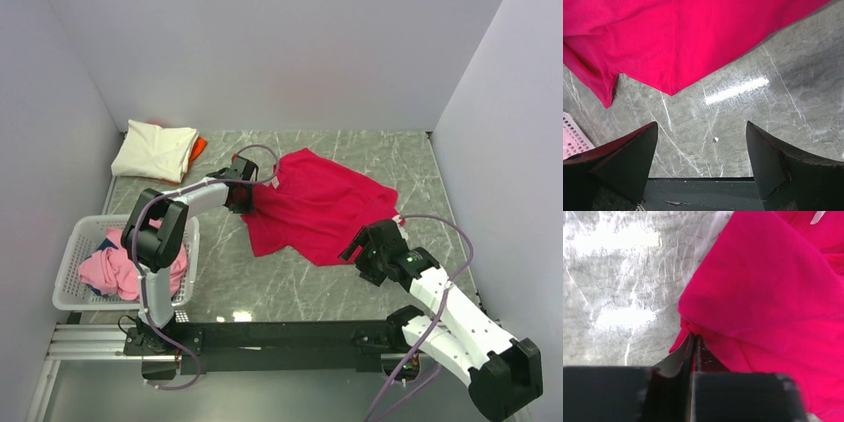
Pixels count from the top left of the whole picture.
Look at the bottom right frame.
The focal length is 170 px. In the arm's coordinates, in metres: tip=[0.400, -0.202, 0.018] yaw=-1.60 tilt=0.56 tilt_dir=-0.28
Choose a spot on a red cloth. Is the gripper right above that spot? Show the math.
Red cloth: pixel (769, 299)
Going straight down, the gripper lands at: (695, 336)
Error right in the image: about 0.059 m
Error up in the image: about 0.036 m
Image right, in the arm's axes = (cos(yaw), sin(yaw)) = (cos(-1.60), sin(-1.60)) = (-0.029, -1.000)
Image up, in the arm's axes = (-sin(yaw), cos(yaw)) = (1.000, -0.029)
Move = error right * image right + error up * image up = 0.059 * (-0.029, -1.000) + 0.036 * (1.000, -0.029) = (0.034, -0.060) m
Target = tip + move = (0.400, -0.202) + (0.034, -0.060) = (0.434, -0.262) m
Distance to move = sqrt(0.034^2 + (-0.060)^2) = 0.069 m
Lined up (within 0.02 m)? 0.069 >= 0.02, so no
